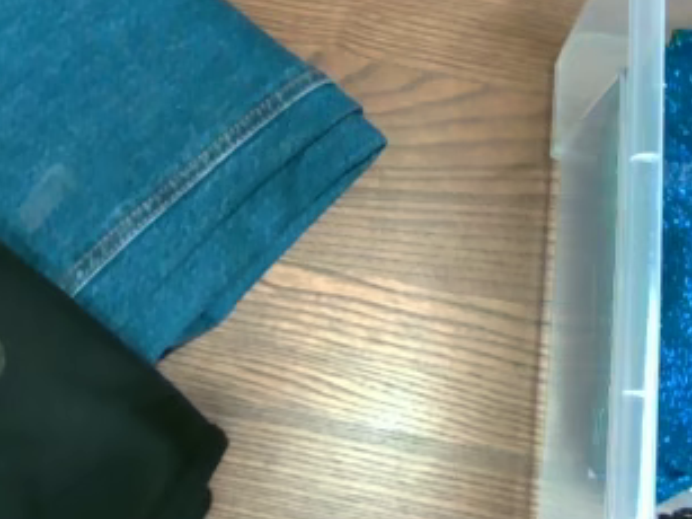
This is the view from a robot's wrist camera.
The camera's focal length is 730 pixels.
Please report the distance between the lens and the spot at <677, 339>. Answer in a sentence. From where the picture was taken, the spot at <677, 339> is about 32.3 centimeters away.
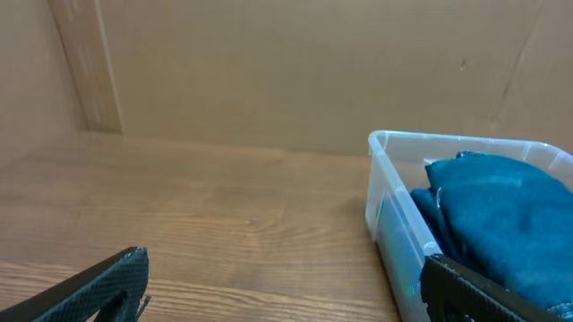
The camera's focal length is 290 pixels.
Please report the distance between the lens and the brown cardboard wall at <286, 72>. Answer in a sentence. From where the picture was taken, the brown cardboard wall at <286, 72> is about 58.8 centimeters away.
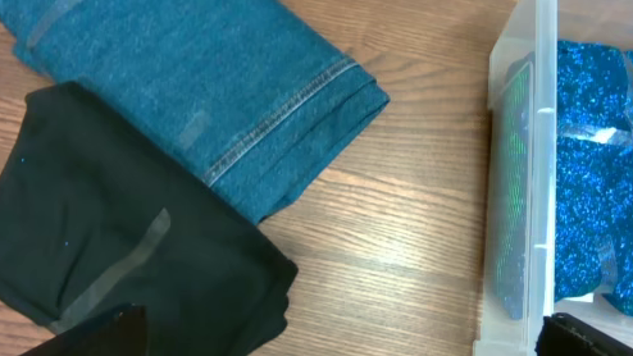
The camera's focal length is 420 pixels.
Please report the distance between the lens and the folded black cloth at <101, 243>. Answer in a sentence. From where the picture was taken, the folded black cloth at <101, 243> is about 30.9 centimeters away.
